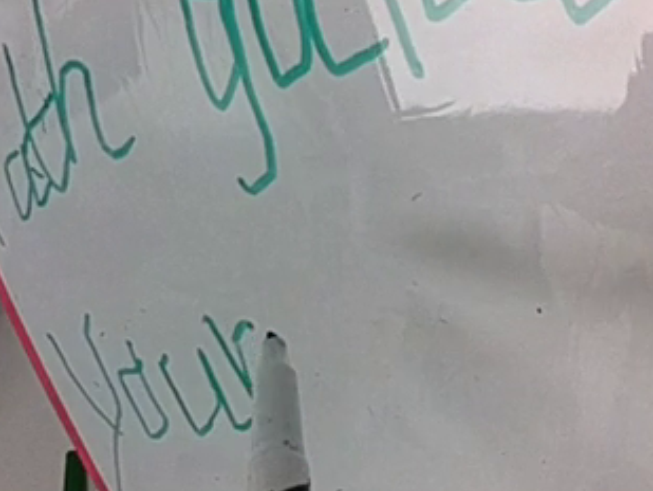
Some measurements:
[request] What's the camera's distance to the surface at x=153, y=144?
A. 19.8 cm
B. 34.2 cm
C. 101.3 cm
D. 58.8 cm
[reply] A. 19.8 cm
[request] Which is closest to the camera between the surface at x=375, y=123 and the surface at x=11, y=428?
A. the surface at x=11, y=428
B. the surface at x=375, y=123
[reply] B. the surface at x=375, y=123
[request] How much greater is the camera distance to the surface at x=72, y=477 than to the surface at x=174, y=473?
A. 16.4 cm
B. 36.8 cm
C. 55.0 cm
D. 24.6 cm
[reply] A. 16.4 cm
[request] How far is the surface at x=411, y=89 from me, looking through this camera?
A. 15.4 cm
B. 32.7 cm
[reply] A. 15.4 cm
